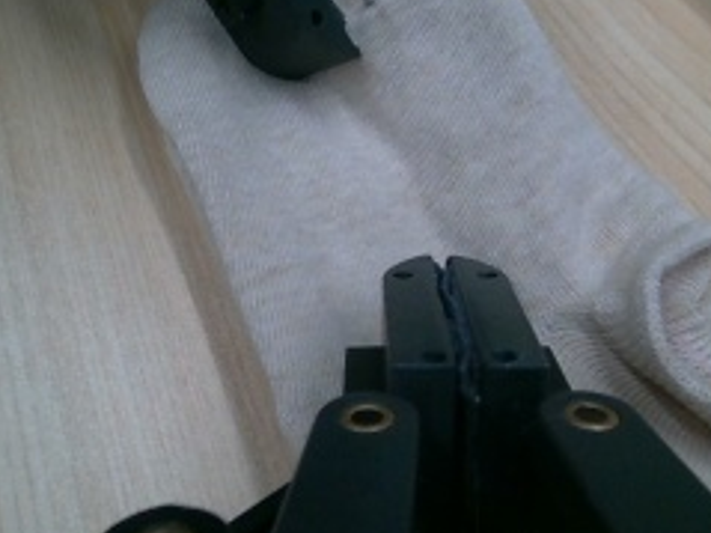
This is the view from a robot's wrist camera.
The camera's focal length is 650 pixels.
the point at column 426, row 451 distance from viewpoint (centimetres)	7.2
the point at column 664, row 364 distance from lens (centimetres)	9.3
straight-line distance the point at column 197, row 397 to the point at column 147, row 78 (centimetres)	7.3
lens-to-point at column 266, row 236 distance (centimetres)	11.3
